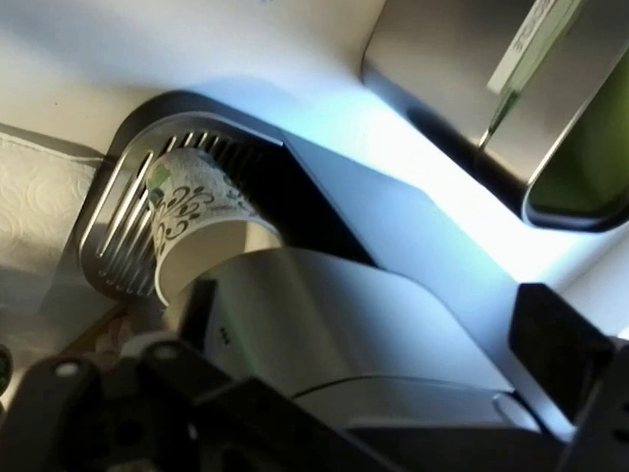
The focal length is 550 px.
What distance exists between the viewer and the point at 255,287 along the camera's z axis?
265 mm

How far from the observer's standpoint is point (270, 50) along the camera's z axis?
43.0 cm

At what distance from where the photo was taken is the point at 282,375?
22.9 cm

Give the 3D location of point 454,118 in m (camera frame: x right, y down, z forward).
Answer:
(0.095, -0.081, 0.388)

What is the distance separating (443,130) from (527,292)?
0.859 feet

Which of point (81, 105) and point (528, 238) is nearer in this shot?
point (81, 105)

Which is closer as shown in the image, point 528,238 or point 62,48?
point 62,48

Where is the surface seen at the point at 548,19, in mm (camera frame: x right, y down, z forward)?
(133, -124, 330)

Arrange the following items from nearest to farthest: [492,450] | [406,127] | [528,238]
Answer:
[492,450]
[406,127]
[528,238]

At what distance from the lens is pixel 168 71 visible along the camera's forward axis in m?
0.404

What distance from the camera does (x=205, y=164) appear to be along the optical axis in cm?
38.7

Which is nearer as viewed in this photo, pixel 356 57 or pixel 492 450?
pixel 492 450

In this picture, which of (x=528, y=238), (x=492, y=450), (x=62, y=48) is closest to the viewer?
(x=492, y=450)

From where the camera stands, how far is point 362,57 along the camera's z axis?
1.541 ft

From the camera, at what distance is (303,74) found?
456 millimetres

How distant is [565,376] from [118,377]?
10.5 centimetres

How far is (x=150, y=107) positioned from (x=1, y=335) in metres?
0.271

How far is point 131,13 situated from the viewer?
0.369 meters

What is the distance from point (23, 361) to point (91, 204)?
8.40 inches

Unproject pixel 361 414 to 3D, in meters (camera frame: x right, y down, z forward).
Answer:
(0.019, 0.071, 0.221)

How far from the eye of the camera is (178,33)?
391 mm

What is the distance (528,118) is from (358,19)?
173 mm

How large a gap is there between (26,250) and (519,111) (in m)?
0.389
